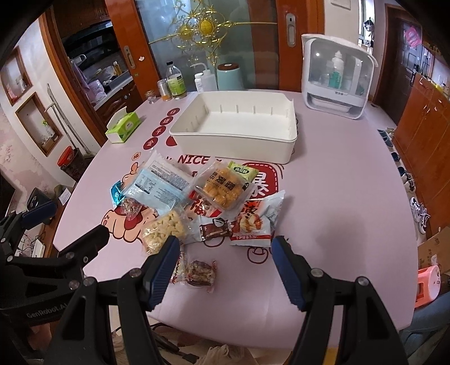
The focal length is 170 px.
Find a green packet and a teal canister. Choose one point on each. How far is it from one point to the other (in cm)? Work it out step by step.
Green packet: at (249, 174), depth ≈ 38.2 cm
Teal canister: at (228, 72), depth ≈ 55.5 cm
Gap in the image plane ≈ 43.3 cm
Depth gap = 55.5 - 38.2 = 17.3 cm
Straight-line distance = sqrt(gap in the image plane^2 + depth gap^2) = sqrt(43.3^2 + 17.3^2) = 46.6 cm
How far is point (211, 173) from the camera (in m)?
0.345
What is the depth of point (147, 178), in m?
0.348
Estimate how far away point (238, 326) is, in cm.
23.1
